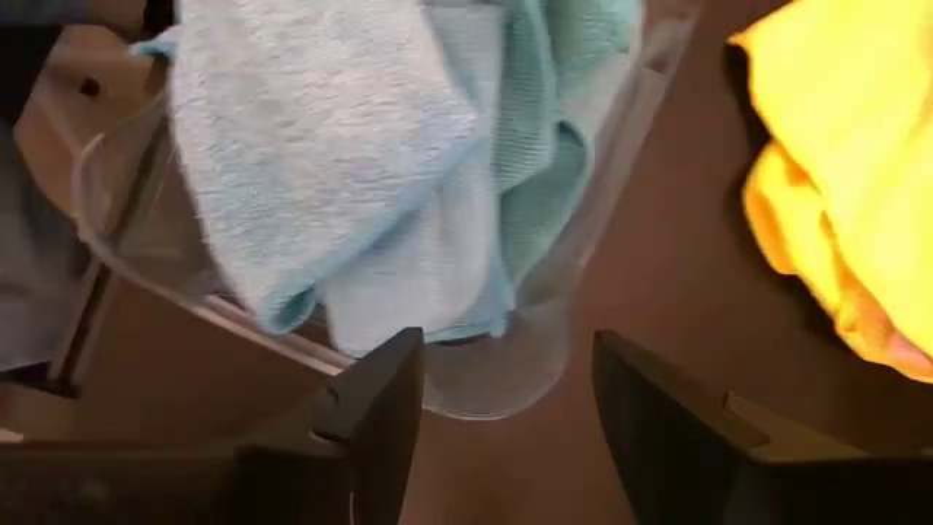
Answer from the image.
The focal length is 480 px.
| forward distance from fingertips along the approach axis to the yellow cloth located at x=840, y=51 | 19.2 centimeters. |
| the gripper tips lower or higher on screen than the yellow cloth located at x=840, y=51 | Lower. |
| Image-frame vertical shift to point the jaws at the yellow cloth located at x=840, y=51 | Up. |
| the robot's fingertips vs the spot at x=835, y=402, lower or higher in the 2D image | Higher. |
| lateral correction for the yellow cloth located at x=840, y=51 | Right. |
